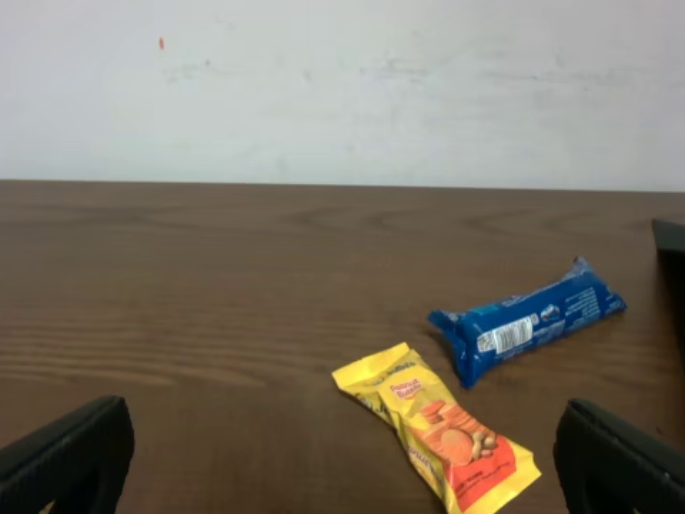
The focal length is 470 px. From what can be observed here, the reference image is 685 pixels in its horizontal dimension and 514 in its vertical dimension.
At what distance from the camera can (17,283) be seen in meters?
0.409

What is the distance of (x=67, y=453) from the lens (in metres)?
0.074

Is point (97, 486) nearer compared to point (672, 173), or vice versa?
point (97, 486)

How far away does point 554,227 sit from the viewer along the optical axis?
1.741 ft

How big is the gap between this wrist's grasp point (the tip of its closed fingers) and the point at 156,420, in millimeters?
238

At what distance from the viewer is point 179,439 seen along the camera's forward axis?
0.281 metres

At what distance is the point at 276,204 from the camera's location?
1.836 feet

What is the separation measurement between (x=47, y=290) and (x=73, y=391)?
0.447ft

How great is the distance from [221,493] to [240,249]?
0.852 feet

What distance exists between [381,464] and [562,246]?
337 mm

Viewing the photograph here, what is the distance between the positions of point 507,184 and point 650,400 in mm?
362

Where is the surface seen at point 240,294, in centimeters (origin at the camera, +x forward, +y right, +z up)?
(40.6, -8.9, -3.3)

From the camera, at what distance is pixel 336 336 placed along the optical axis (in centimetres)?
36.5

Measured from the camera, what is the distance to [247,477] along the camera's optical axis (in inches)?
10.29

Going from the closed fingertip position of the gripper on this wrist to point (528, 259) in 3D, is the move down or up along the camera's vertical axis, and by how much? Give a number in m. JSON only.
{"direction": "up", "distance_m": 0.032}

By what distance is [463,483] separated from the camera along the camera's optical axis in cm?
23.5

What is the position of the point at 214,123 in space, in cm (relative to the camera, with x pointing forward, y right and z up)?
(58.1, -16.0, 16.8)

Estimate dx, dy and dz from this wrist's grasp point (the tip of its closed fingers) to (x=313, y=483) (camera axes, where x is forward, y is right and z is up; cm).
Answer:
(16.4, -1.5, -9.3)

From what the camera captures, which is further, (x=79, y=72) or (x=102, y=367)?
(x=79, y=72)

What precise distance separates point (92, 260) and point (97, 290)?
0.054 m

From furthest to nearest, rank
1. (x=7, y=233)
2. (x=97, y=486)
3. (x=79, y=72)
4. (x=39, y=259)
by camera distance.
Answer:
1. (x=79, y=72)
2. (x=7, y=233)
3. (x=39, y=259)
4. (x=97, y=486)

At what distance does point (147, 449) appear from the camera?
274 millimetres

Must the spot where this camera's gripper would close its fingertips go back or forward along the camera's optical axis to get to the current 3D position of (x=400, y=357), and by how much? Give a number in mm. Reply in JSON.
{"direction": "forward", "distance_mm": 227}

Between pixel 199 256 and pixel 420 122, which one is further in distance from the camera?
pixel 420 122

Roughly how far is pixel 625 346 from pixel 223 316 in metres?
0.323

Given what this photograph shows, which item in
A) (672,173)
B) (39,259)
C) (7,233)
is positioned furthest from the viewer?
(672,173)

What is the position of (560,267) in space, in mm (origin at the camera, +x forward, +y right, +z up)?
(459, 216, -11)
